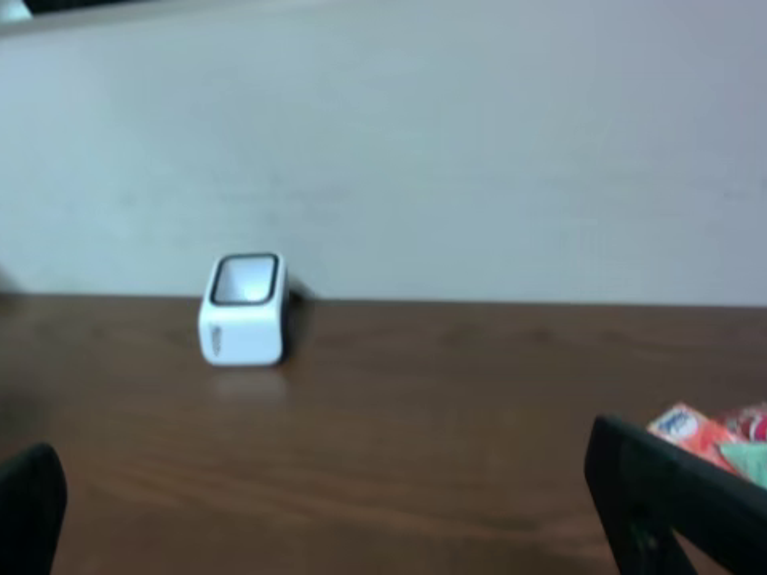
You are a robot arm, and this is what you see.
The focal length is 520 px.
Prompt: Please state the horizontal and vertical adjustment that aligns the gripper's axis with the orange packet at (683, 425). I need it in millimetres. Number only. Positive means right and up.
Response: [273, -180]

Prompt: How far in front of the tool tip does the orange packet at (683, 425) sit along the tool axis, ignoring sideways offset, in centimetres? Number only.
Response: 23.2

